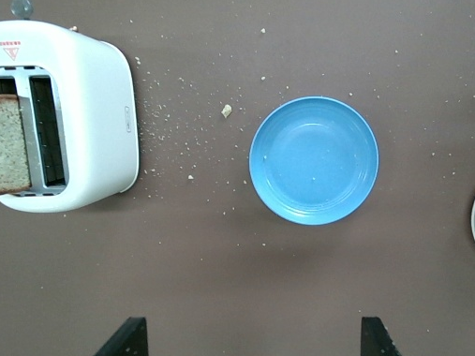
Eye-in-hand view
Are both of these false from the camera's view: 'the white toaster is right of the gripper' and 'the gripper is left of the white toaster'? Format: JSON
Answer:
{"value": "yes"}
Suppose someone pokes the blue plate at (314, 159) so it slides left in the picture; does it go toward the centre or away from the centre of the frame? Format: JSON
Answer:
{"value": "toward the centre"}
